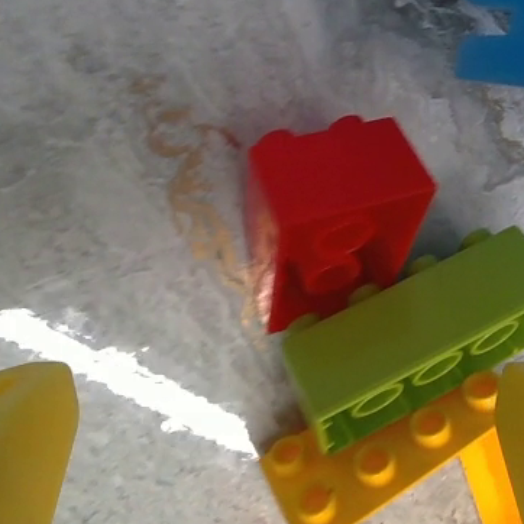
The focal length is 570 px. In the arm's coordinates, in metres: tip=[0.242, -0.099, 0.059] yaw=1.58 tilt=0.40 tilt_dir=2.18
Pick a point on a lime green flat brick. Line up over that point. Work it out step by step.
Lime green flat brick: pixel (423, 333)
Spot straight below the gripper: (220, 286)
Gap right in the picture ≈ 0.038 m
Gap up in the picture ≈ -0.003 m
Picture right, in the arm's axes = (cos(yaw), sin(yaw)) = (cos(1.58), sin(1.58)) = (-0.009, 1.000)
Picture up, in the arm's axes = (-sin(yaw), cos(yaw)) = (-1.000, -0.009)
Move = gap right × picture right + gap up × picture up = 0.038 × (-0.009, 1.000) + (-0.003) × (-1.000, -0.009) = (0.003, 0.038) m
Target = tip + move = (0.242, -0.099) + (0.003, 0.038) = (0.245, -0.061) m
Length of the move = √(0.003² + 0.038²) = 0.038 m
Lined up to begin with (within 0.02 m)? 0.038 ≥ 0.02, so no
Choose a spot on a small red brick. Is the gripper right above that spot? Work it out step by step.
Small red brick: pixel (336, 217)
Spot straight below the gripper: (220, 286)
Gap right in the picture ≈ 0.015 m
Gap up in the picture ≈ 0.025 m
Picture right, in the arm's axes = (cos(yaw), sin(yaw)) = (cos(1.58), sin(1.58)) = (-0.009, 1.000)
Picture up, in the arm's axes = (-sin(yaw), cos(yaw)) = (-1.000, -0.009)
Move = gap right × picture right + gap up × picture up = 0.015 × (-0.009, 1.000) + 0.025 × (-1.000, -0.009) = (-0.025, 0.015) m
Target = tip + move = (0.242, -0.099) + (-0.025, 0.015) = (0.217, -0.084) m
Length of the move = √((-0.025)² + 0.015²) = 0.029 m
Lined up (within 0.02 m)? 0.029 ≥ 0.02, so no
